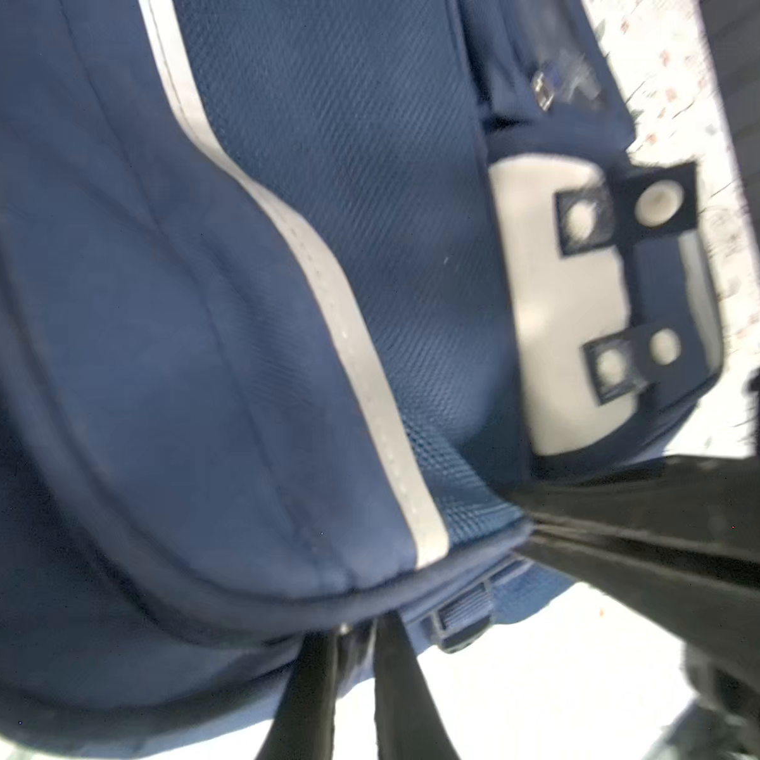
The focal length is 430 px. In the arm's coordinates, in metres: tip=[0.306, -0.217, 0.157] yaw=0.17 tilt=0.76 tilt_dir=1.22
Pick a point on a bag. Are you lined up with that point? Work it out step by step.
Bag: at (139, 330)
Going straight down, the gripper lands at: (349, 626)
Offset right in the image ≈ -0.045 m
Offset up in the image ≈ 0.055 m
Image right, in the arm's axes = (cos(yaw), sin(yaw)) = (cos(0.17), sin(0.17)) = (0.986, 0.169)
Image up, in the arm's axes = (-sin(yaw), cos(yaw)) = (-0.169, 0.986)
Move = offset right * image right + offset up * image up = -0.045 * (0.986, 0.169) + 0.055 * (-0.169, 0.986) = (-0.054, 0.047) m
New position = tip + move = (0.306, -0.217) + (-0.054, 0.047) = (0.252, -0.170) m
Distance to move = sqrt((-0.054)^2 + 0.047^2) = 0.072 m
Lined up (within 0.02 m)? 0.072 >= 0.02, so no
